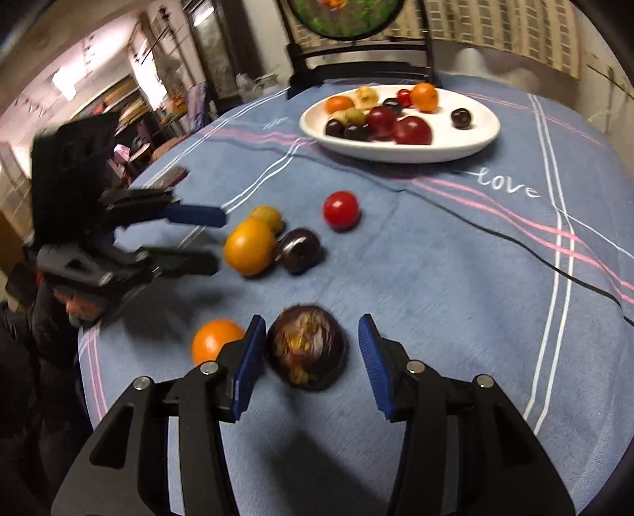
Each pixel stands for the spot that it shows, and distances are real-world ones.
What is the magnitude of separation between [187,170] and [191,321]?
31.8cm

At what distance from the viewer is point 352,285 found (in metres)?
0.155

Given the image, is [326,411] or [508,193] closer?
[326,411]

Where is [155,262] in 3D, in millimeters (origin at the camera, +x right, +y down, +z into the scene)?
(-95, 2, 124)

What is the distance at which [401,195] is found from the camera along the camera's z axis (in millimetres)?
190

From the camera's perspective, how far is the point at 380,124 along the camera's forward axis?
0.231 metres

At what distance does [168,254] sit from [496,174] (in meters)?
0.279

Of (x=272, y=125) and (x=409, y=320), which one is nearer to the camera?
(x=409, y=320)

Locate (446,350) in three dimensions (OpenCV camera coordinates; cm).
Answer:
(7.2, 4.9, 11.2)

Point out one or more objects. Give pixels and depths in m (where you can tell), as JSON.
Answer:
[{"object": "black stand", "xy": [356, 67], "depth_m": 0.425}, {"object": "dark speckled fruit", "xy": [306, 353], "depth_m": 0.110}, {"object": "large orange-yellow fruit", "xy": [249, 246], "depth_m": 0.164}, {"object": "dark plum", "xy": [297, 245], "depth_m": 0.160}, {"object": "white plate", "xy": [481, 137]}]

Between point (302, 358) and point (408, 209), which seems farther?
point (408, 209)

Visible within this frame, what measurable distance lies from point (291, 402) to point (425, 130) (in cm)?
24.2

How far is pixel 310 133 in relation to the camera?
237 mm

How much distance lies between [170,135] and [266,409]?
395.4 centimetres

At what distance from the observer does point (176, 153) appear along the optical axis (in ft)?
1.483

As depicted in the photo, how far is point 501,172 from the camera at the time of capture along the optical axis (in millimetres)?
175

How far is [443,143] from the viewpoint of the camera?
0.224 meters

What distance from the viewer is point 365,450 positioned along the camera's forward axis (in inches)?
3.62
